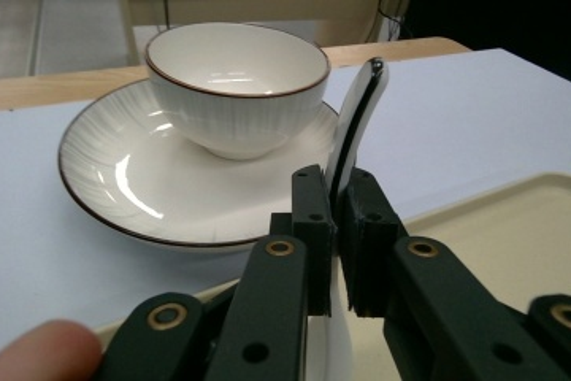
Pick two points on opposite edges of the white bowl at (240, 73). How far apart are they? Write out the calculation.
Physical size ~ 9.6 cm
Edge pixels: (154, 90), (324, 90)
Apparent size = 324 - 154 = 170 px
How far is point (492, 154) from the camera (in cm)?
30.0
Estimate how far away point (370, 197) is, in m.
0.088
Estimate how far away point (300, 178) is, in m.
0.101
